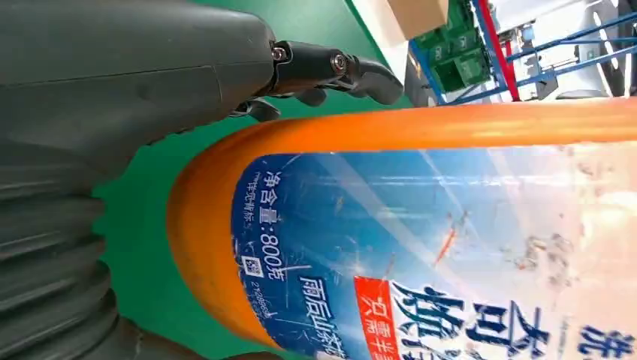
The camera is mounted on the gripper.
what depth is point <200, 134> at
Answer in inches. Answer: approx. 13.9 inches
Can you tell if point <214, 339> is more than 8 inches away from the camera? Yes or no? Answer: yes
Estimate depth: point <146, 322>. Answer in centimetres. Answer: approx. 27.3 centimetres
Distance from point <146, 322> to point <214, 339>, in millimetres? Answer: approx. 72 millimetres
